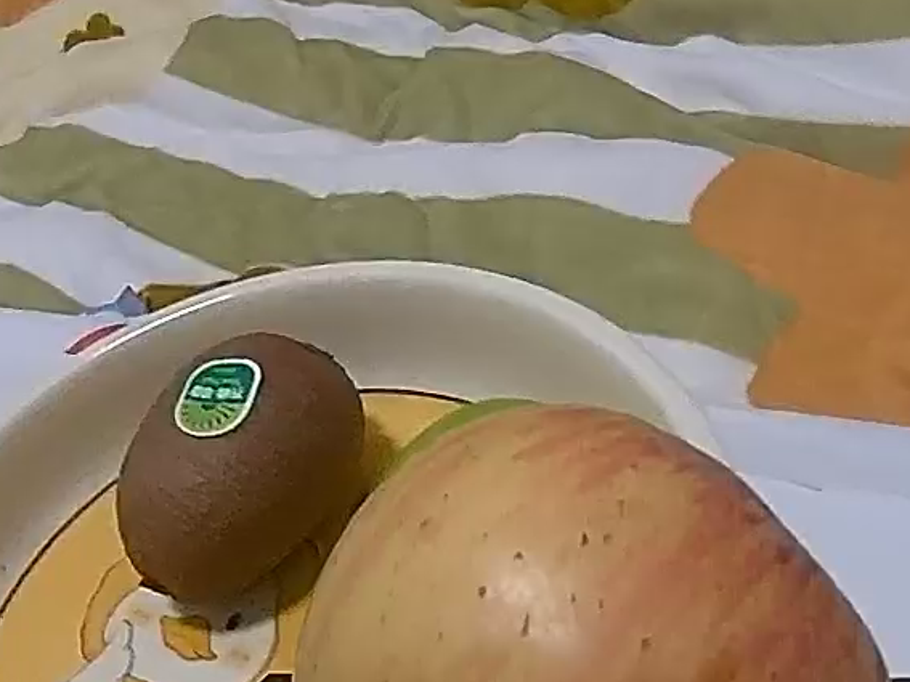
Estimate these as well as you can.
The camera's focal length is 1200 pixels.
For the kiwi at (247, 450), the width is 6.2 cm.
Checking the shallow cream ceramic bowl against the kiwi at (247, 450), the farther from the camera turns out to be the shallow cream ceramic bowl.
